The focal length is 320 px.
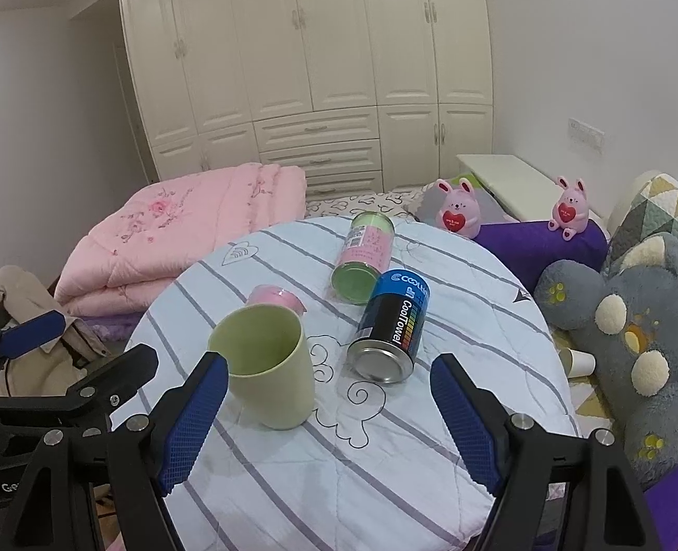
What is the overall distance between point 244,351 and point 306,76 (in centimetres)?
192.1

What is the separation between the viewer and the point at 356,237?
41.7 cm

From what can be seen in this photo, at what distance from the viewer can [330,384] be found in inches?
12.35

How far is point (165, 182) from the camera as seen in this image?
1500 millimetres

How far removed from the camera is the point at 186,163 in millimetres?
1992

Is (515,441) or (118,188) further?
(118,188)

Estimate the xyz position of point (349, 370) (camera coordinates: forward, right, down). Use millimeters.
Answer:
(326, 12, 99)

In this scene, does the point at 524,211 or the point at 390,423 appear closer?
the point at 390,423

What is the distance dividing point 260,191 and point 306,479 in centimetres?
126.3

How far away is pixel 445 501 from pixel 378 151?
205.1cm

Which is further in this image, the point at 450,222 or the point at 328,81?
the point at 328,81

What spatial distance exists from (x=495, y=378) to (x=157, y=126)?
237.9 centimetres

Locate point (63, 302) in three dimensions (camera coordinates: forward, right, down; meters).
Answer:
(0.913, -1.069, 0.108)

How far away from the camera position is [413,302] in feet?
1.05

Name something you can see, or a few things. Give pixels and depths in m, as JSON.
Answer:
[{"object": "green-lidded pink canister", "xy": [365, 256], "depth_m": 0.382}, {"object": "blue-and-black CoolTowel can", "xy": [391, 330], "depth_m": 0.286}]

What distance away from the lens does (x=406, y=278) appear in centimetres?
34.2

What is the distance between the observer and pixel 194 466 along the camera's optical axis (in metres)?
0.24

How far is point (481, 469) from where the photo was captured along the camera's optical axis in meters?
0.07
